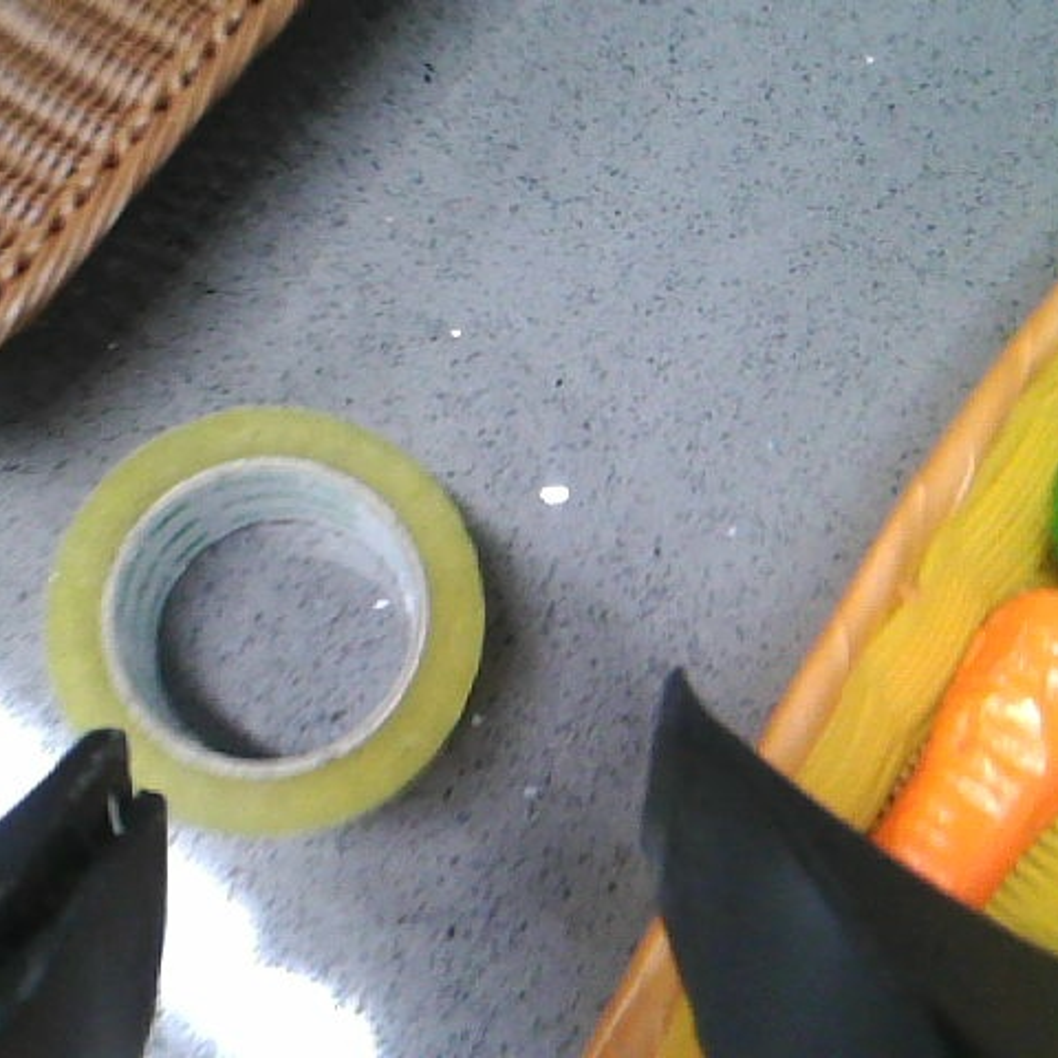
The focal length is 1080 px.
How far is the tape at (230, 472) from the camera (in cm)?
27.6
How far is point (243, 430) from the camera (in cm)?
28.7
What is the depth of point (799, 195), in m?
0.355
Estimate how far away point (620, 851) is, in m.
0.298
